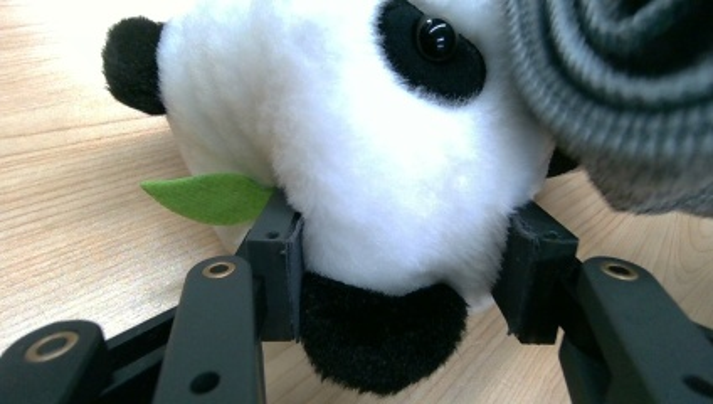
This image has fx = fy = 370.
<question>What's the z-distance of the spot at (375, 307) from the camera?</question>
<answer>9 cm or so.</answer>
<question>What's the spatial distance between the spot at (375, 307) and the spot at (73, 255)?</question>
<answer>Close to 10 cm.</answer>
<question>how far away is the spot at (291, 337) from the camera in this shot</question>
<answer>It's roughly 8 cm from the lens.</answer>
